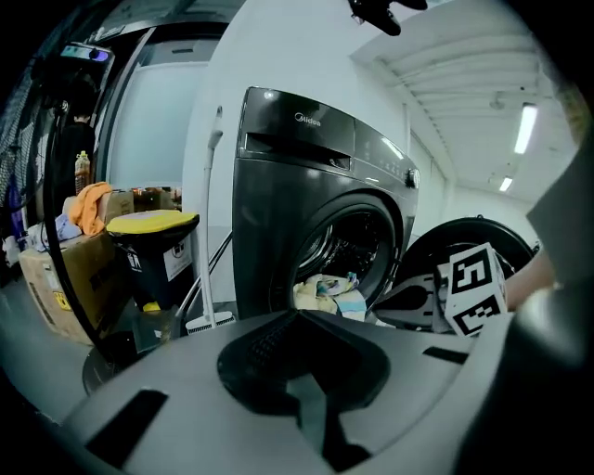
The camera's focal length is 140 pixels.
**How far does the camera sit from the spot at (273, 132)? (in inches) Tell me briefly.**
About 7.0 inches from the camera.

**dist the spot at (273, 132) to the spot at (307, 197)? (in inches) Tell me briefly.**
4.5 inches

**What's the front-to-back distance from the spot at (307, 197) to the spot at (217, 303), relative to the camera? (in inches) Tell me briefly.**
The spot at (217, 303) sits 22.0 inches further back.

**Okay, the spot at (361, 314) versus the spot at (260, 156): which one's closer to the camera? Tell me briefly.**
It looks like the spot at (260, 156) is nearer.

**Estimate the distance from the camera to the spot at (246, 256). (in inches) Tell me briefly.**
It's 8.7 inches away.

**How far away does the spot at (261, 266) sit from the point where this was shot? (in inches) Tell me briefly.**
About 9.3 inches.

